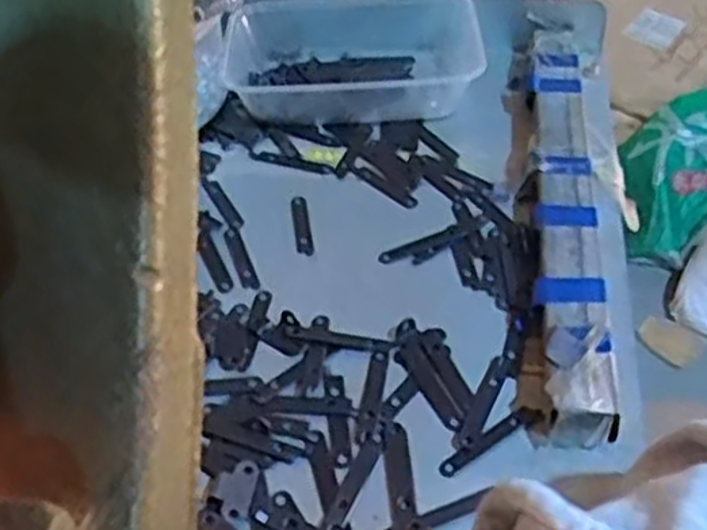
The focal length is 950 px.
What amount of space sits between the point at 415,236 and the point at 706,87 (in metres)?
1.46

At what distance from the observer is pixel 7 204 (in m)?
0.12

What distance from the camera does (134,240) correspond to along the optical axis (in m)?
0.12

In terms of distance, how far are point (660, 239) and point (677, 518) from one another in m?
1.47

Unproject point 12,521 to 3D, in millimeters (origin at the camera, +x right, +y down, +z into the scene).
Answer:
(-36, 27, 105)

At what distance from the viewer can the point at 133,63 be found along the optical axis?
0.12 m

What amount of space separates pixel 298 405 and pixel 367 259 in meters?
0.10

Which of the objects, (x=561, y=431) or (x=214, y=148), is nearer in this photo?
(x=561, y=431)

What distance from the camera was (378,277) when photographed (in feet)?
1.60

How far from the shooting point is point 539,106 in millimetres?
566

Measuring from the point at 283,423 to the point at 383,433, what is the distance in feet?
0.14

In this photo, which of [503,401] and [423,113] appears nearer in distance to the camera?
[503,401]

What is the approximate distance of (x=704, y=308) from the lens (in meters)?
1.53

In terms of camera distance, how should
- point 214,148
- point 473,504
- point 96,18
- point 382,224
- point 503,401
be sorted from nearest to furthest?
point 96,18 → point 473,504 → point 503,401 → point 382,224 → point 214,148

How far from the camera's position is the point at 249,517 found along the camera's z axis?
1.245 ft

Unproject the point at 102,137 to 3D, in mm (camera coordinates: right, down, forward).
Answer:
(-32, -16, 121)

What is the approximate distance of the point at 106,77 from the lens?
12.0cm

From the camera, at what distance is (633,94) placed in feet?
6.06

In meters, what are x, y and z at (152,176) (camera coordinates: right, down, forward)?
(-0.026, -0.011, 0.122)

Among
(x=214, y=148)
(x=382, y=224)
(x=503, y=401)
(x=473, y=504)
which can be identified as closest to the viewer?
(x=473, y=504)

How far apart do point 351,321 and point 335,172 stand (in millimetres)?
130

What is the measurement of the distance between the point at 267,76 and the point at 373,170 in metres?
0.12

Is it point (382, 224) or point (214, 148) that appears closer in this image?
point (382, 224)
